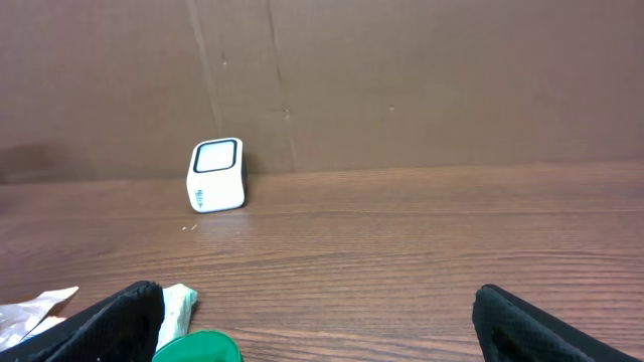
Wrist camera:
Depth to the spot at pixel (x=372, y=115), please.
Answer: The camera is separated from the spot at pixel (x=372, y=115) by 58.6 centimeters.
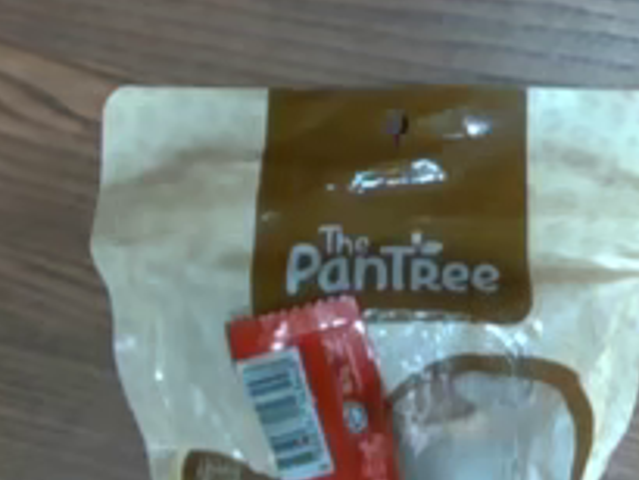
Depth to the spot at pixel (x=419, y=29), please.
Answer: The camera is separated from the spot at pixel (x=419, y=29) by 26.8 centimeters.
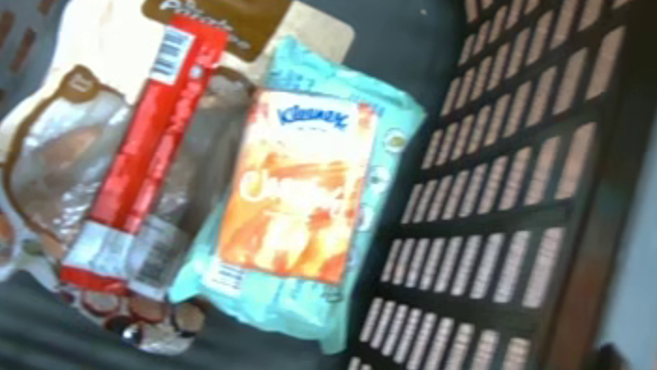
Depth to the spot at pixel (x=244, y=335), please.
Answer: The camera is separated from the spot at pixel (x=244, y=335) by 37.4 centimeters.
